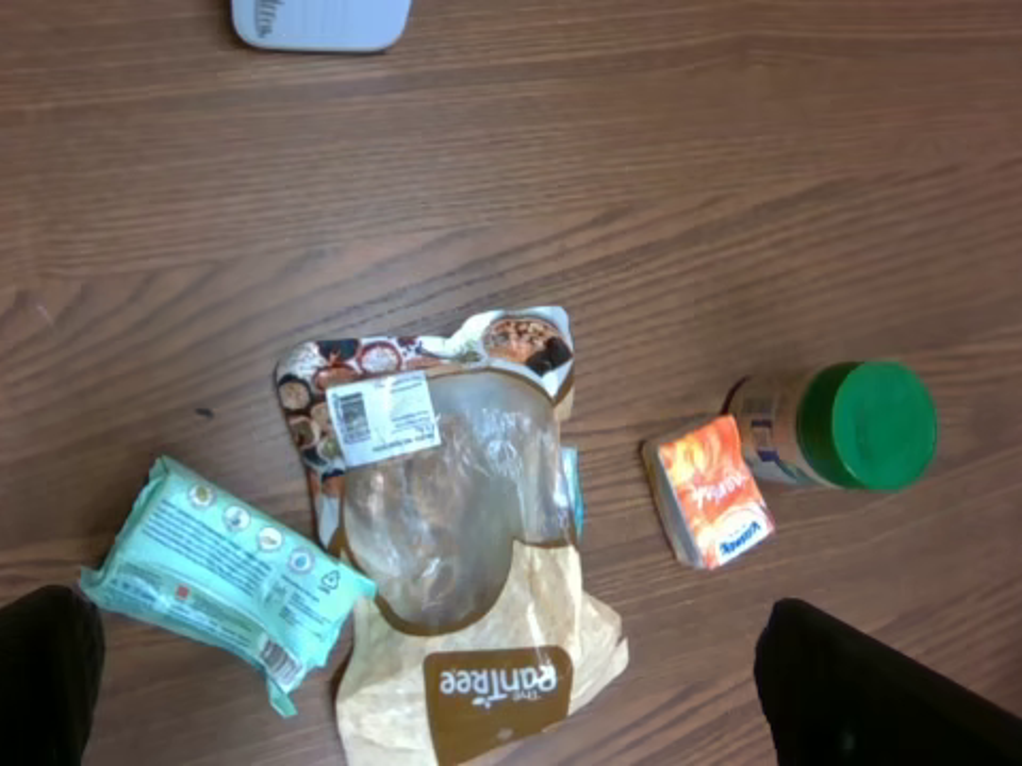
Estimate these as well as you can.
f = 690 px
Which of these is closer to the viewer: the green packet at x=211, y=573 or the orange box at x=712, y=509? The green packet
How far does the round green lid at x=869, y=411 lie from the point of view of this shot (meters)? 0.343 m
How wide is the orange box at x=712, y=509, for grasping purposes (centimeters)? 5.6 cm
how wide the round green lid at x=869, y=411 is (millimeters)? 71 mm
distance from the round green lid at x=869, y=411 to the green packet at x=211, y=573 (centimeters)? 33.0 cm
